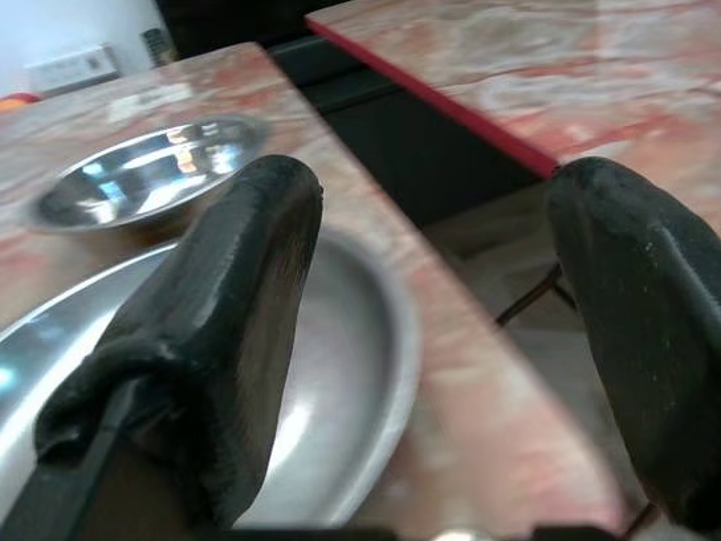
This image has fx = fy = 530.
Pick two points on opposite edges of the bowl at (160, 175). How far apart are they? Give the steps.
Actual size ≈ 13.1 cm
Edge pixels: (28, 211), (258, 149)
Apparent size = √((258 − 28)² + (211 − 149)²) = 238 px
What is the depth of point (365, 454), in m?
0.160
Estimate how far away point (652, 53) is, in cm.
41.4
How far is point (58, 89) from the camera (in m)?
1.095
